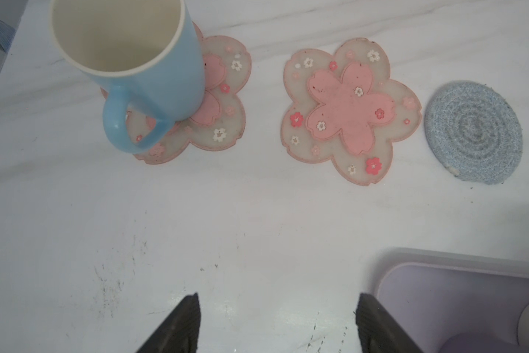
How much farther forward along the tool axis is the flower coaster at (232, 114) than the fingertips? 19.1 centimeters
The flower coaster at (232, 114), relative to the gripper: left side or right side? Left
